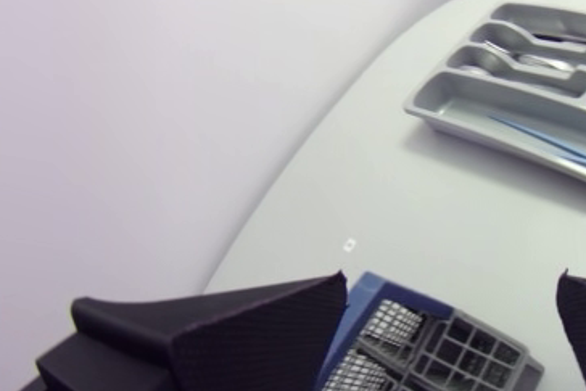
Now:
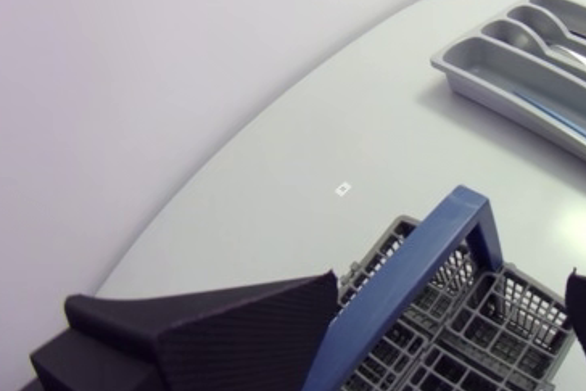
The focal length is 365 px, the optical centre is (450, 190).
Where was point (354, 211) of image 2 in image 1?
[361, 263]
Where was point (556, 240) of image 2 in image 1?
[539, 257]
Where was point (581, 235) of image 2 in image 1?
[564, 249]
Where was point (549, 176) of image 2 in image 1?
[529, 196]
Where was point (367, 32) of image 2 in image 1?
[353, 84]
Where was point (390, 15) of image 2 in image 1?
[372, 60]
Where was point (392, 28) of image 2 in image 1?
[374, 74]
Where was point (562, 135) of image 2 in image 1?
[530, 156]
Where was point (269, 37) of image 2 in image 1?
[262, 115]
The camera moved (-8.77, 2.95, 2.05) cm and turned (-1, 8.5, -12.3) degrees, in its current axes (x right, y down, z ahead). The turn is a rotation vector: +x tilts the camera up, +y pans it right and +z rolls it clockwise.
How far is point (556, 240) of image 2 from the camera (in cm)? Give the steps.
In image 1: (539, 257)
Lens distortion: small
With the camera's turn undone = (539, 257) rotated by (1, -8.5, 12.3) degrees = (468, 260)
Disparity in x = 468 - 556 = -88 px
Pixels from centre = 468 - 450 = 18 px
Depth = (focal length * move right - pixels from centre * move ahead) / disparity = (365 * (-8.77) - 18 * 2.05) / (-88) = (-3201.05 - 36.9) / (-88) = -3237.95 / (-88) = 36.8 cm
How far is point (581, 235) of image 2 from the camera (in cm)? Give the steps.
In image 1: (564, 249)
Lens distortion: too large to triangulate
Estimated depth ≈ 36.5 cm
